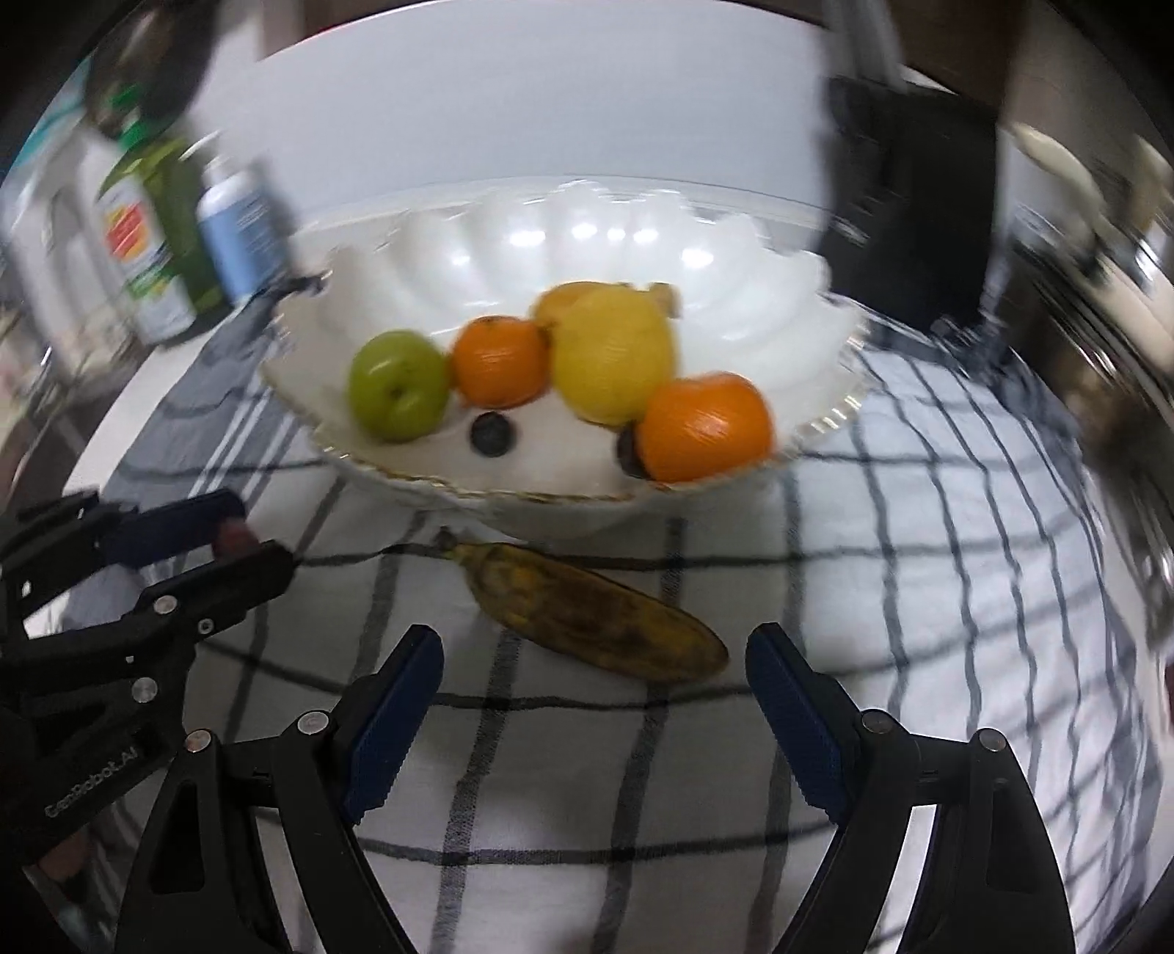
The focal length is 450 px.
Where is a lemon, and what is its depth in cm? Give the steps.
Position in the image: (613, 339)
Endpoints: (552, 356), (676, 356)
Size in pixels = 676 − 552 = 124 px
Physical size ≈ 5.1 cm
Distance = focal length × physical size ÷ size in pixels = 450 × 5.1 ÷ 124 = 18.5 cm
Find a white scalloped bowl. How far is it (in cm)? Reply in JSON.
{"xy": [760, 316], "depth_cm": 23.3}
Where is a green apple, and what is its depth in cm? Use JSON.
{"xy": [397, 385], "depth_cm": 16.6}
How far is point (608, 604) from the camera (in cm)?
13.8
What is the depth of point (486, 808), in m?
0.120
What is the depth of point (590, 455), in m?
0.195
